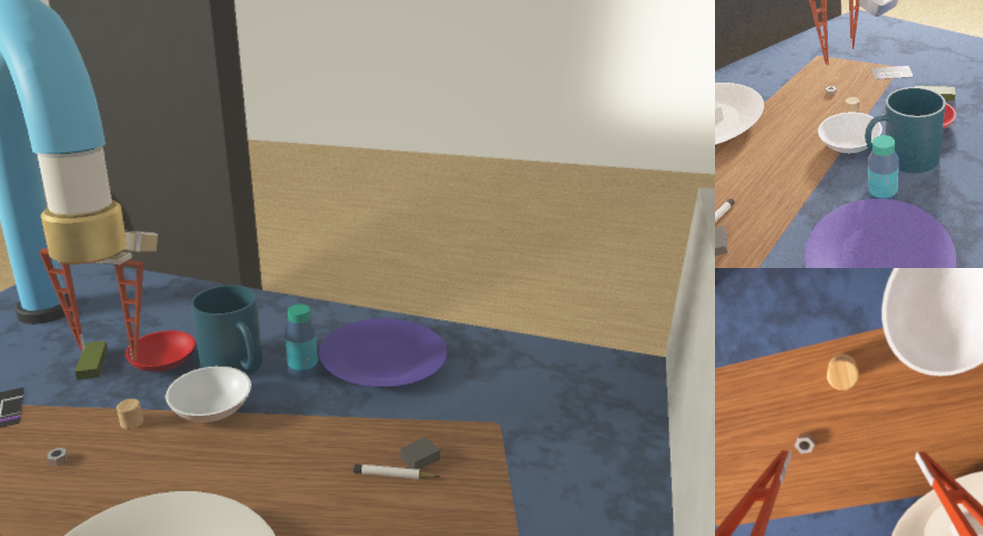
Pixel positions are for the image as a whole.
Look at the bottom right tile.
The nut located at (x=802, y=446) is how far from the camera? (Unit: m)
The nut located at (x=802, y=446) sits about 0.246 m away.

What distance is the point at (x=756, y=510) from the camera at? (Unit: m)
I'd say 0.287 m.

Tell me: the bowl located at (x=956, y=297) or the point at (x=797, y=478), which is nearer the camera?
The bowl located at (x=956, y=297), by the look of it.

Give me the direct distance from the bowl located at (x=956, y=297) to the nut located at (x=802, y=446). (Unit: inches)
Just about 8.2 in.

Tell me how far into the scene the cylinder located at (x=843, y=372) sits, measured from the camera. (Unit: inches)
About 7.5 in from the camera.

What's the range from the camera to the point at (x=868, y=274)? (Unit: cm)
18.8 cm, roughly.

